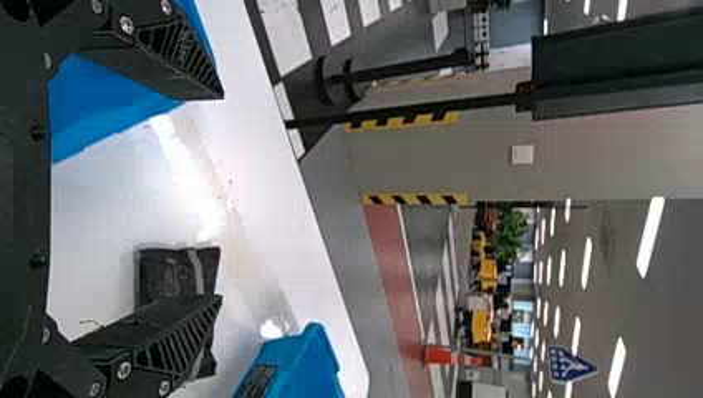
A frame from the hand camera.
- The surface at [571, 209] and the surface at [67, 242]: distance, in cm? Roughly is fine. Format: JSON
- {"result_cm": 917}
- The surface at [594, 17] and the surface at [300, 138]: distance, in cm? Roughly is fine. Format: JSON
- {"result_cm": 688}
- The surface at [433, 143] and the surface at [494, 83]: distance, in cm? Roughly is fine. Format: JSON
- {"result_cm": 60}
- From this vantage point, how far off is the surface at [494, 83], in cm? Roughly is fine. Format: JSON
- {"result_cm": 244}
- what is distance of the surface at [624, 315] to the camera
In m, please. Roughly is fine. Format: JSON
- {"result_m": 4.88}
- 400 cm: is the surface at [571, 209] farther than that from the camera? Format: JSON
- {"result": true}
